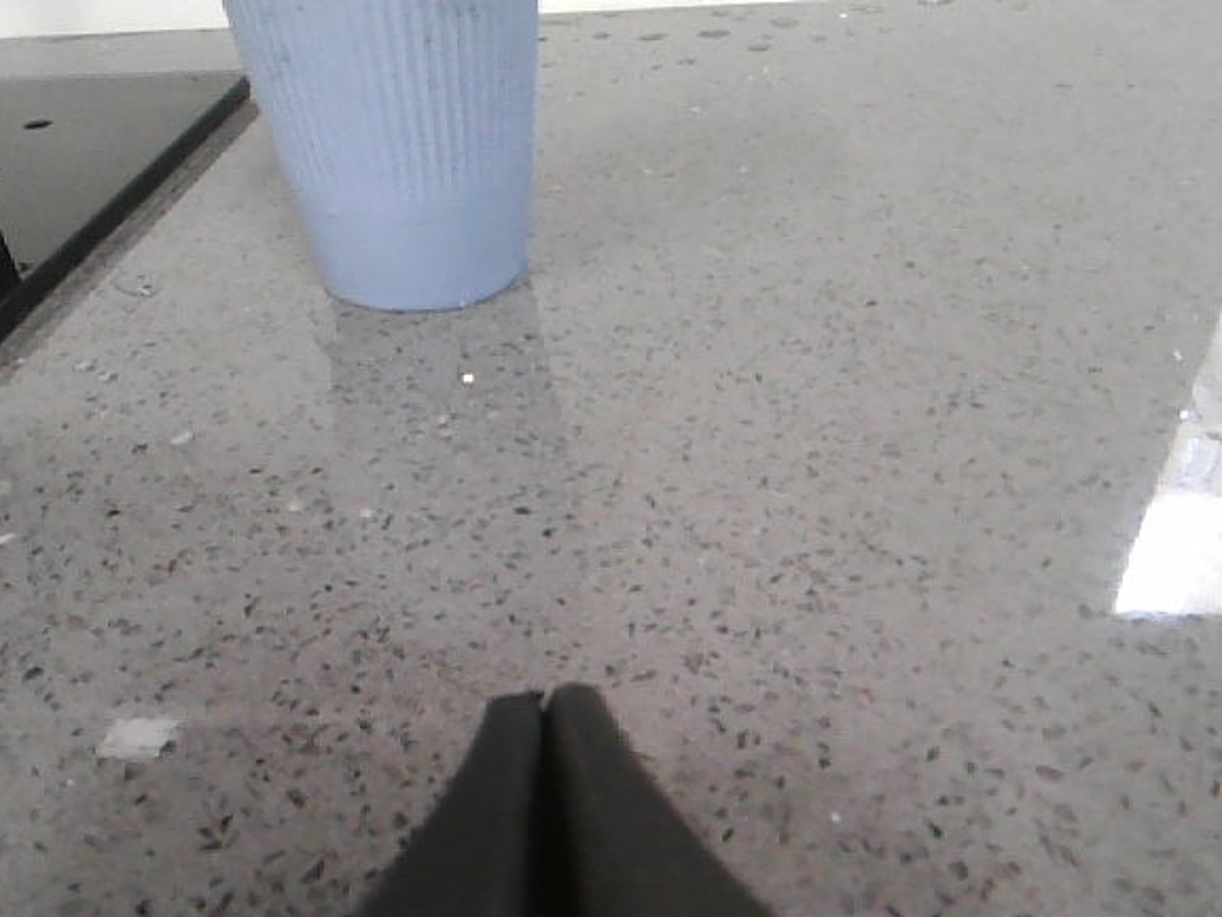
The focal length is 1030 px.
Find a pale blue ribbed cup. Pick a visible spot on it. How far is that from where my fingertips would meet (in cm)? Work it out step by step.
Where the fingertips would meet: pixel (558, 768), depth ≈ 11.7 cm
Pale blue ribbed cup: pixel (399, 138), depth ≈ 23.6 cm
Forward = object depth − fingertip depth = 23.6 − 11.7 = 11.9 cm
Right of the fingertips ≈ -3.5 cm
Down from the fingertips ≈ -11.1 cm
Total distance = √(forward² + right² + down²) = √(11.9² + (-3.5)² + (-11.1)²) = 16.6 cm
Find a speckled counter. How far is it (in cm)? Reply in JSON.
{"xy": [820, 424], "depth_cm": 21.9}
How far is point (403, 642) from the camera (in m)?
0.175
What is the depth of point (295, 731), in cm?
16.2
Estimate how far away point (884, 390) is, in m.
0.228
